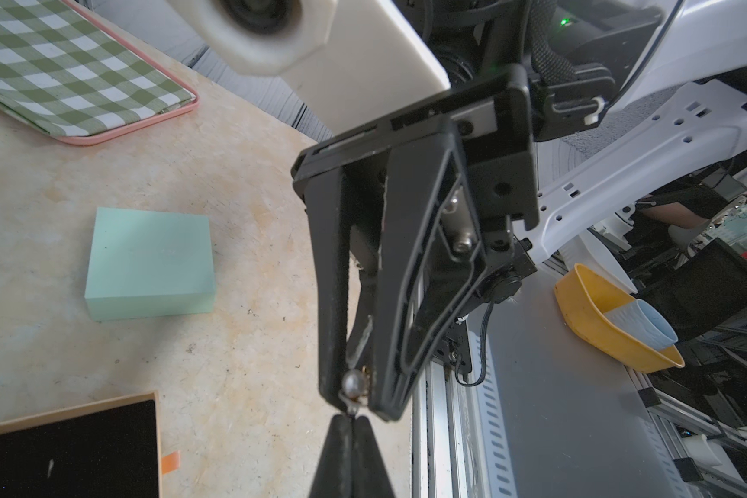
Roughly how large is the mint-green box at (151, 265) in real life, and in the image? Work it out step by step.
Actual size ≈ 9.6 cm
Endpoints: (148, 316), (156, 212)
Size in pixels = √((156 − 148)² + (316 − 212)²) = 104 px
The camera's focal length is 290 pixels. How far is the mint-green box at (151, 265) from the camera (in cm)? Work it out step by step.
Distance from the camera = focal length × actual size ÷ size in pixels = 290 × 9.6 ÷ 104 = 26.8 cm
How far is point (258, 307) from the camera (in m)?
0.315
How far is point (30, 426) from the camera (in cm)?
17.4
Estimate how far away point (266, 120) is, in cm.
54.6
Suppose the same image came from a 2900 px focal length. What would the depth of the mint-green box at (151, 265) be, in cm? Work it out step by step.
Distance from the camera = focal length × actual size ÷ size in pixels = 2900 × 9.6 ÷ 104 = 267.7 cm
